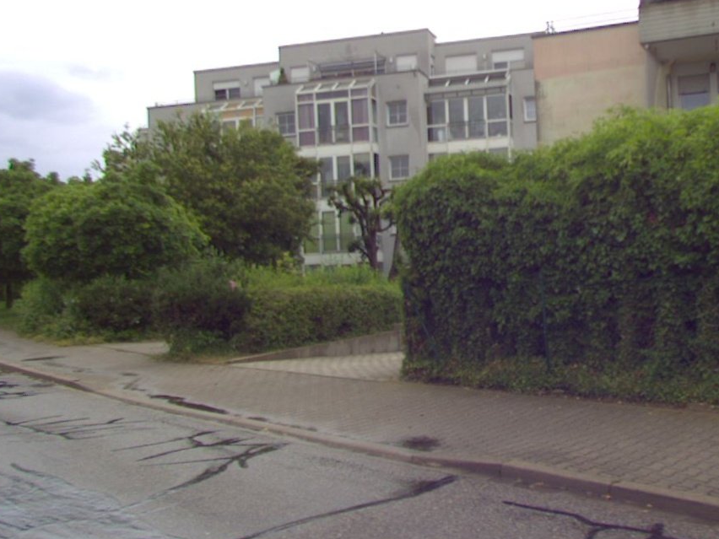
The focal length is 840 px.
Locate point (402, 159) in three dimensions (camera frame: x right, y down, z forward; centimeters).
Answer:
(231, -547, 4345)

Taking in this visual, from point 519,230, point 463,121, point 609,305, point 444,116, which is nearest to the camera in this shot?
point 609,305

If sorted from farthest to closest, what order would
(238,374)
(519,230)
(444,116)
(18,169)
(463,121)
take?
(444,116)
(463,121)
(18,169)
(238,374)
(519,230)

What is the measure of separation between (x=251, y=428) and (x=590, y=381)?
8.50 metres

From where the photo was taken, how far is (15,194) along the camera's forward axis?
28557 mm

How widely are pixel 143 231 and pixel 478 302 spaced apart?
13.8 metres

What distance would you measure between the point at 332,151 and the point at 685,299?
36383mm

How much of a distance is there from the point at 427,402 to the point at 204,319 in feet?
23.9

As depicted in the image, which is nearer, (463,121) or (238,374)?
(238,374)

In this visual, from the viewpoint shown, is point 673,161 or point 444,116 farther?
point 444,116

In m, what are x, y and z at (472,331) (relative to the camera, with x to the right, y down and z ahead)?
(1.43, 0.77, 10.54)

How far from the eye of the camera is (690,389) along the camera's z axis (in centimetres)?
796

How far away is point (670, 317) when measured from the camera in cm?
840

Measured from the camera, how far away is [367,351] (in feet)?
61.3

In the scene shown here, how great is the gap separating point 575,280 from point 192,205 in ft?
73.6

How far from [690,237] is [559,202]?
1.64 meters

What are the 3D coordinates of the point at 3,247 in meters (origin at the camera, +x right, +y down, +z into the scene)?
(-10.87, -0.65, 27.92)

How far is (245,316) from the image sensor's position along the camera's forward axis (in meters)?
15.8

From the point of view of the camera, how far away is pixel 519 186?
966cm

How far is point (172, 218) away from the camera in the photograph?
22.9 m

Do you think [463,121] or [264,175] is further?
[463,121]

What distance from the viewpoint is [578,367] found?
367 inches

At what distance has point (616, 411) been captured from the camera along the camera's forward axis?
796 cm
